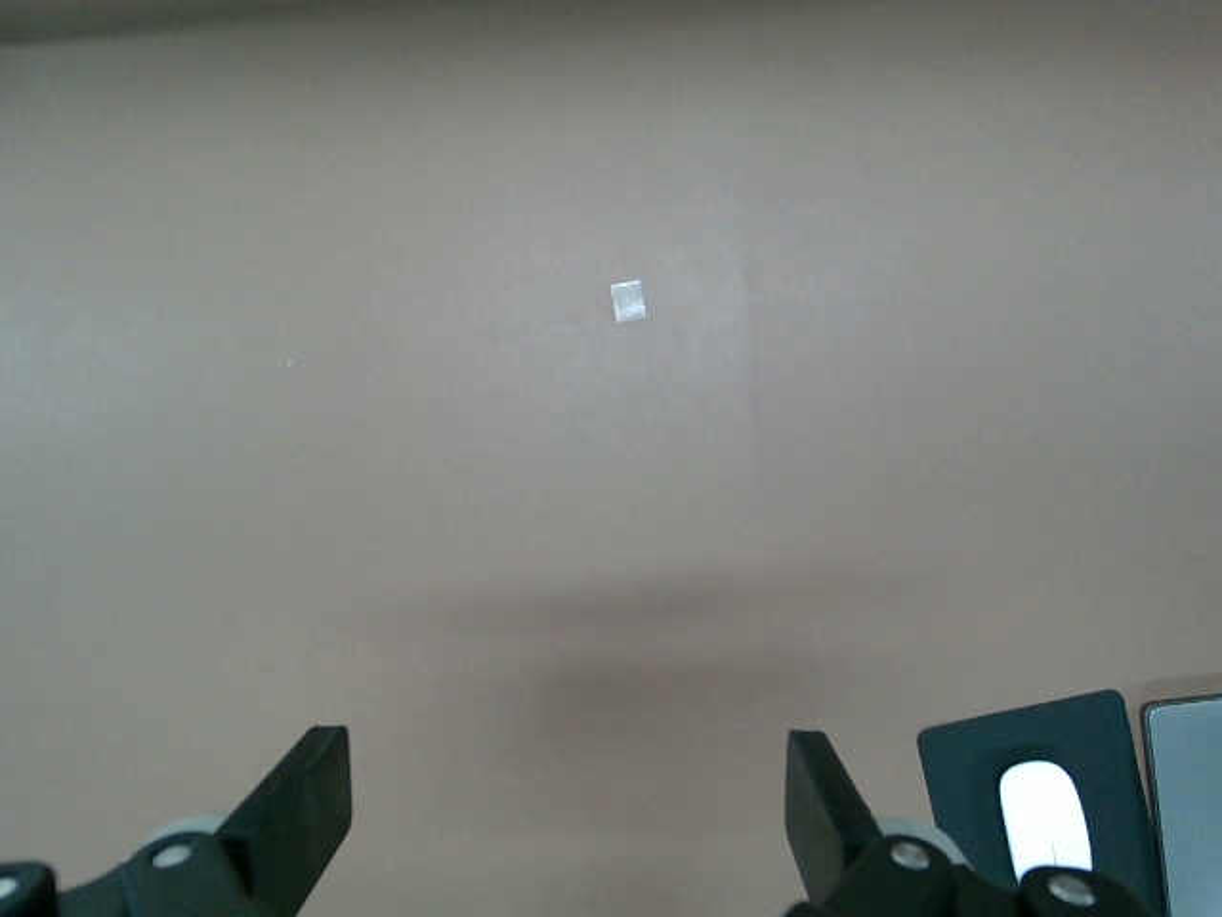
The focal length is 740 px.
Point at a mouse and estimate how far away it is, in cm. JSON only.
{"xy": [1041, 812], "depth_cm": 56.1}
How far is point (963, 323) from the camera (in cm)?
55.9
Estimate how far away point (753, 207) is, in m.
0.563
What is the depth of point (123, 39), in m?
0.586
